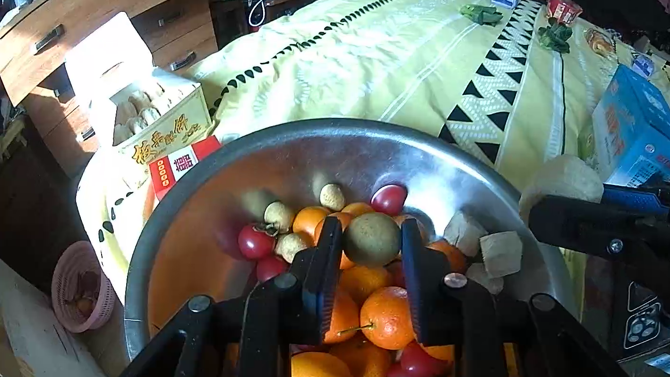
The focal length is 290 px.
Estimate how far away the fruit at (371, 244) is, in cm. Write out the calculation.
Physical size ≈ 2.2 cm
Edge pixels: (371, 212), (371, 266)
Size in the image = 266 − 212 = 54 px
Depth = focal length × physical size / size in the image = 290 × 2.2 / 54 = 11.8 cm
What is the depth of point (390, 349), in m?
0.156
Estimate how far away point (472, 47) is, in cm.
54.0
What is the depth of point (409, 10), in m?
0.655
